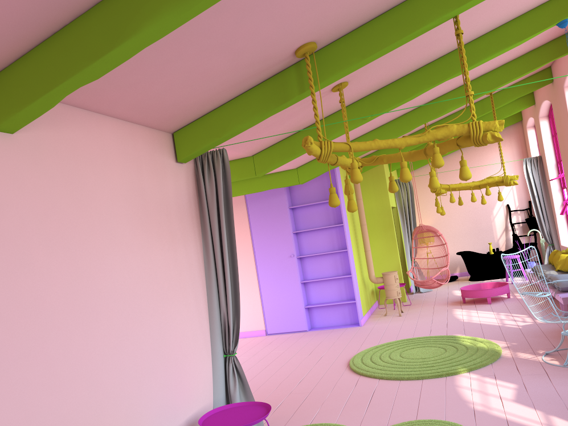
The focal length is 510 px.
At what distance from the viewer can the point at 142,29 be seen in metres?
2.54

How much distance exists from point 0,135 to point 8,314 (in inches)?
39.8

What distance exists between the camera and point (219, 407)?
4.31 meters

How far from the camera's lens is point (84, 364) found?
3209 millimetres

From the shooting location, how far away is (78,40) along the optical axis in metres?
2.65

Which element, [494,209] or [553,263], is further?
[494,209]

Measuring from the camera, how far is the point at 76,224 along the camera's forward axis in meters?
3.36

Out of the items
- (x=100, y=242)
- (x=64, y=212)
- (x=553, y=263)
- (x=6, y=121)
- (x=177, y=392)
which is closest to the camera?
(x=6, y=121)

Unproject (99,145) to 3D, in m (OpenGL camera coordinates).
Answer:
(-1.36, 0.50, -3.72)

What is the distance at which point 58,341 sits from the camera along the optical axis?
3.05 meters

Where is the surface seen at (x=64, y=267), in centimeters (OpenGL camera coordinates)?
(-139, -34, -319)

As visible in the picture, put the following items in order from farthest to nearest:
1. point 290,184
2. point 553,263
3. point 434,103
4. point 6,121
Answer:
point 553,263, point 290,184, point 434,103, point 6,121

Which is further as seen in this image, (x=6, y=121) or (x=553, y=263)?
(x=553, y=263)

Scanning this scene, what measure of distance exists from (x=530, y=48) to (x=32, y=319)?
728cm

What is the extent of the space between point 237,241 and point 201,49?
21.5ft

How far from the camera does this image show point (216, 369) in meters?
4.76

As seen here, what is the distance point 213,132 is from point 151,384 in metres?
2.22

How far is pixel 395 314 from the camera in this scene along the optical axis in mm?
9768

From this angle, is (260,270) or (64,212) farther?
(260,270)

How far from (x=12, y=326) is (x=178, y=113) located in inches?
89.1

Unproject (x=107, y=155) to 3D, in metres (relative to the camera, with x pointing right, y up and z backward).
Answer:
(-1.32, 0.43, -3.80)

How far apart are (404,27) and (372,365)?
4036mm

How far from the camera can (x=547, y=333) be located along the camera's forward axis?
6.69 meters
